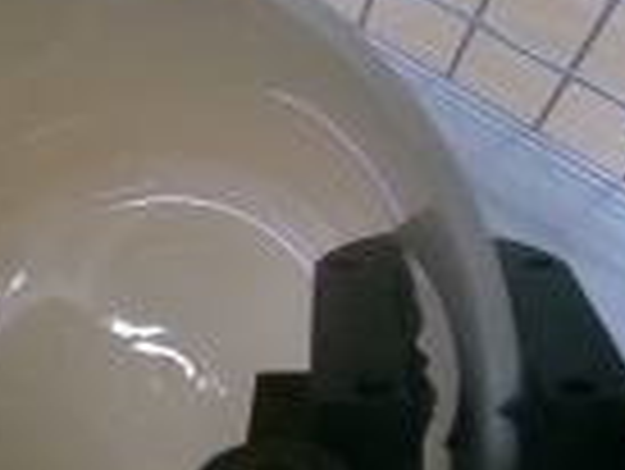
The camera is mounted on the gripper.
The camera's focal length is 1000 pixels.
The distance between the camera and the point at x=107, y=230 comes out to 17.1 centimeters.
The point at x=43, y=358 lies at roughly 16.8 centimeters from the camera.
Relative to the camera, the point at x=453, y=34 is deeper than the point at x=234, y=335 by 9.0 centimeters.
